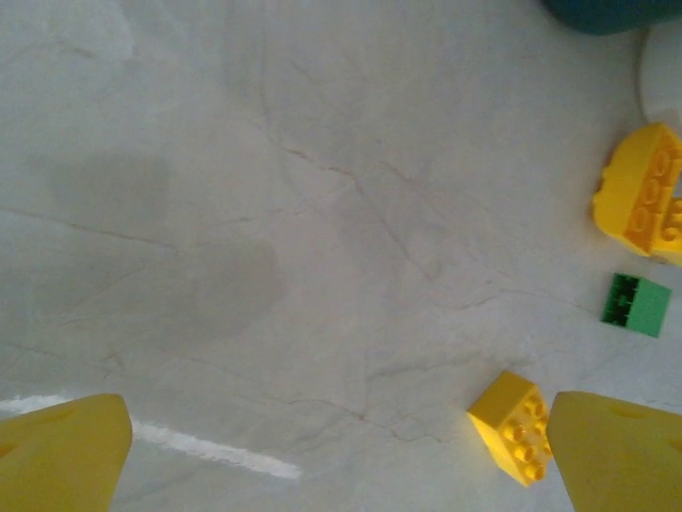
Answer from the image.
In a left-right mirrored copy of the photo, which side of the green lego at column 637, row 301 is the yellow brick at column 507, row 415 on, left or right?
Right
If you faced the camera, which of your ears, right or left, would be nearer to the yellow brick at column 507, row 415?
Left
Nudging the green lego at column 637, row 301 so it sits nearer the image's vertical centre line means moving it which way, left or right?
Left
